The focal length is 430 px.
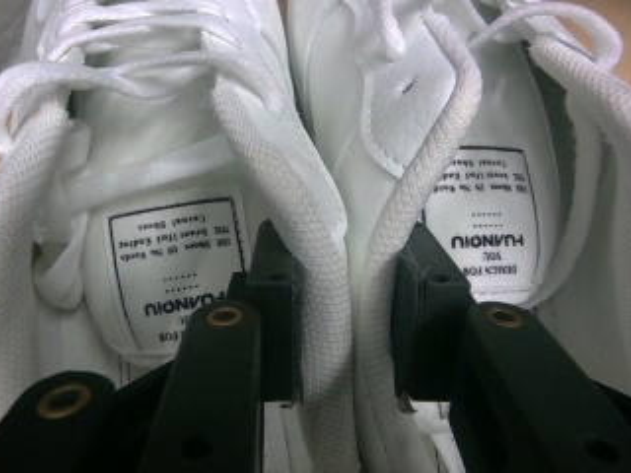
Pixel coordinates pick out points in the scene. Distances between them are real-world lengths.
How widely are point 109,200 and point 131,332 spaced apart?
43 mm

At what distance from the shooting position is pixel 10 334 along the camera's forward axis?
0.093m

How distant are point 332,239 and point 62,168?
0.087 meters

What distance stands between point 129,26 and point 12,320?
104 millimetres

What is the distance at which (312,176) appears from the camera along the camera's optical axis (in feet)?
0.344

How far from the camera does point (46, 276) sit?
0.384 feet

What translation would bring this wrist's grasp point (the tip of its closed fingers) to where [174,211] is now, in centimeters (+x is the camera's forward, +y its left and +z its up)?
(2.5, 5.2, 1.6)

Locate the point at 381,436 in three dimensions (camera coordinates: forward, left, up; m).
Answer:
(0.095, -0.015, -0.044)

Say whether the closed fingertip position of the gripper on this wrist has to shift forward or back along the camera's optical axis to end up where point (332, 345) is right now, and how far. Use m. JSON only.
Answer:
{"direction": "back", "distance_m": 0.023}

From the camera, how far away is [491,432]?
6.1cm

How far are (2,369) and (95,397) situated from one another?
54 millimetres

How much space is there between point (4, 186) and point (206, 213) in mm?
58

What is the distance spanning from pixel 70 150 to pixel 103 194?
0.016 m

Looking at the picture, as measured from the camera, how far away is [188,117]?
0.472ft

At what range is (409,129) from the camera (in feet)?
0.393

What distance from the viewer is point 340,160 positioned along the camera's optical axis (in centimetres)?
13.2

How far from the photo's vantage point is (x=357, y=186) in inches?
4.66

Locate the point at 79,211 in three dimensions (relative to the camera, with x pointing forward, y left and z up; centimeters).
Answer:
(13.1, 7.4, 0.8)

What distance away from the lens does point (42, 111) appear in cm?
10.9

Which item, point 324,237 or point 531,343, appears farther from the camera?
point 324,237

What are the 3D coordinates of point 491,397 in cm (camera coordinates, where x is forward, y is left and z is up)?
(5.9, -2.4, -2.2)

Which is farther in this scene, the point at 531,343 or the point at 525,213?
the point at 525,213

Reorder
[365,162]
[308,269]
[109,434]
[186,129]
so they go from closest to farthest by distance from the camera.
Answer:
[109,434] < [308,269] < [365,162] < [186,129]

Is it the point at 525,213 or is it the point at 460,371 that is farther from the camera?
the point at 525,213

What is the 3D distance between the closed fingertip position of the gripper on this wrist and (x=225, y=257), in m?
0.044

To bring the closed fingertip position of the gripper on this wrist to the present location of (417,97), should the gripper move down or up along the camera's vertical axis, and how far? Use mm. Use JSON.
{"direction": "up", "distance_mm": 48}

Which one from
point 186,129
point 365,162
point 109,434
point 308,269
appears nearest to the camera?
point 109,434
